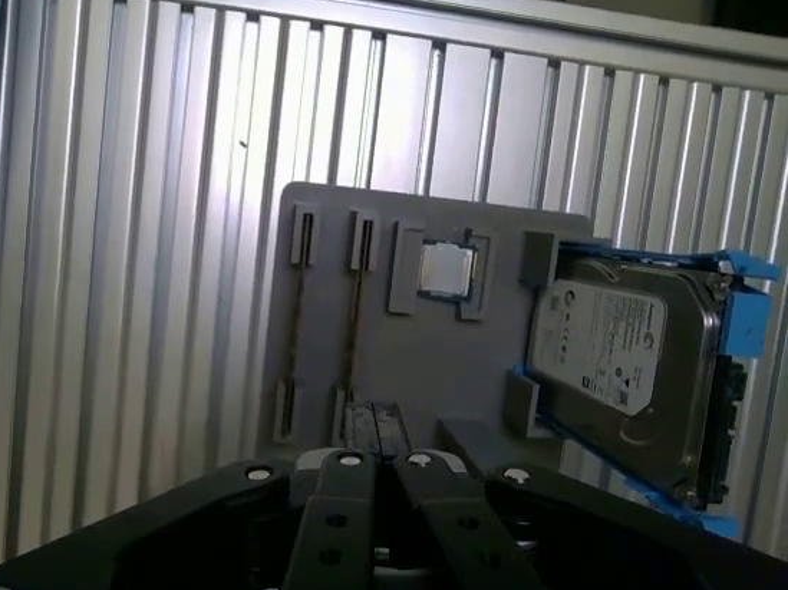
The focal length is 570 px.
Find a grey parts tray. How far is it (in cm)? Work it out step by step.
Pixel: (404, 293)
Opposite edges: (270, 314), (527, 339)
Size in the image = √((527 − 270)² + (339 − 314)²) = 258 px
Physical size ≈ 17.1 cm
Distance = focal length × physical size ÷ size in the image = 570 × 17.1 ÷ 258 = 37.8 cm
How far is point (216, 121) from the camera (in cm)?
35.2
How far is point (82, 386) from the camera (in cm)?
35.8
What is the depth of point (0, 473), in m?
0.357
